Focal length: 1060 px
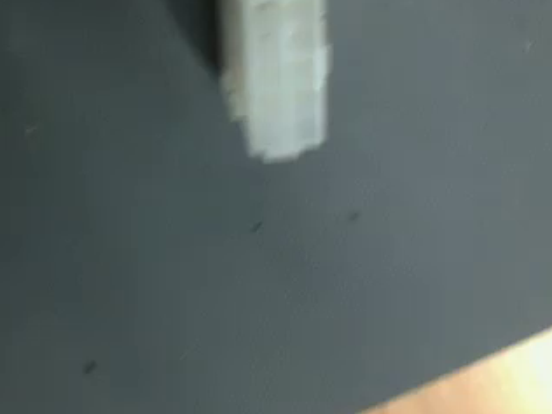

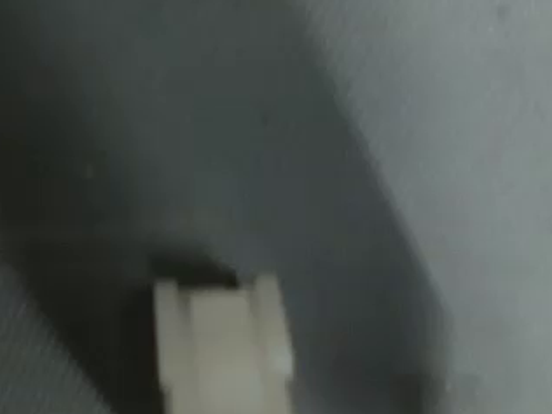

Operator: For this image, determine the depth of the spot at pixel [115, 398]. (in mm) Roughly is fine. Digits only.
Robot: 110
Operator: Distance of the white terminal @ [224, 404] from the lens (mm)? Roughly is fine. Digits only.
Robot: 94
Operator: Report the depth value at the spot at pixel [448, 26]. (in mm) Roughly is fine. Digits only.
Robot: 94
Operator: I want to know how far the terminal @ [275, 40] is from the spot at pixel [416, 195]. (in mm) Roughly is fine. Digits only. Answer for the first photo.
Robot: 54
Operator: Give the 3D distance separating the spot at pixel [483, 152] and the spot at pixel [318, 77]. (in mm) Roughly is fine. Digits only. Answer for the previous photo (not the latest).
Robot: 49
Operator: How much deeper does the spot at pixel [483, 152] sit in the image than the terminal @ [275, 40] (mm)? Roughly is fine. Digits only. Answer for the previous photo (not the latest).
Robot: 42
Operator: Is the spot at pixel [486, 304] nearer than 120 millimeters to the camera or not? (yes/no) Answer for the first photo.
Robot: No
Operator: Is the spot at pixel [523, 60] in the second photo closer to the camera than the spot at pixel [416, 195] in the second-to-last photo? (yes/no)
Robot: Yes
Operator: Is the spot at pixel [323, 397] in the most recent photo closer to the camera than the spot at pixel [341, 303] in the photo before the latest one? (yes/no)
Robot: Yes
